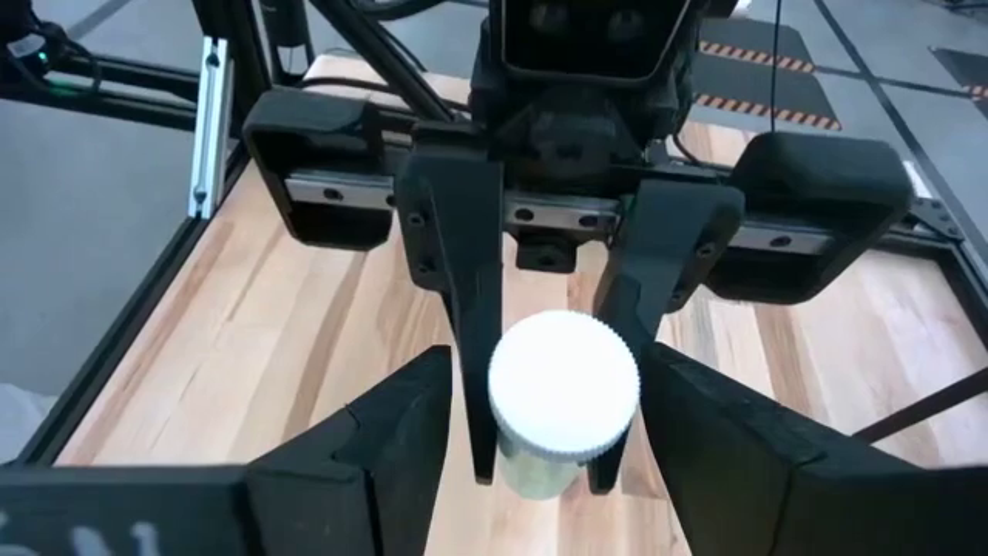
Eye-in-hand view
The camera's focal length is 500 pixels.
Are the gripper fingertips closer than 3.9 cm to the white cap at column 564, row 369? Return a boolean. true
